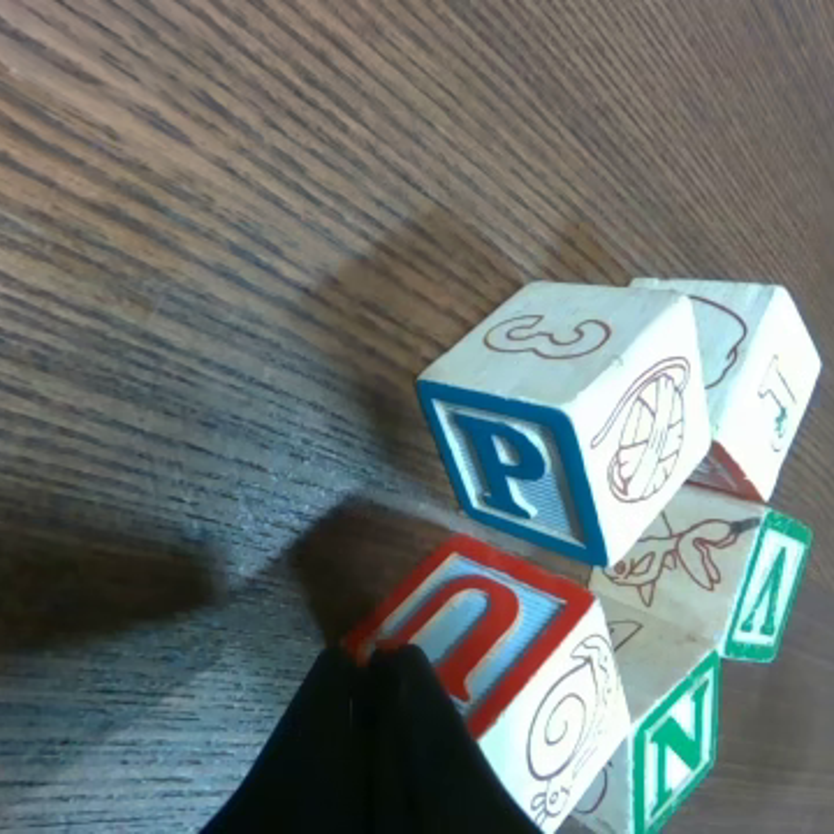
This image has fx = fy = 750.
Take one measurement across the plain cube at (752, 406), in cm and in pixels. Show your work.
Real size ~ 3.8 cm
Edge pixels: (714, 282), (775, 478)
Apparent size = sqrt((775 - 714)**2 + (478 - 282)**2) = 205 px
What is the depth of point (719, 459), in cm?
13.1
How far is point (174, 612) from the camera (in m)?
0.096
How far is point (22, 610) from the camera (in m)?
0.084
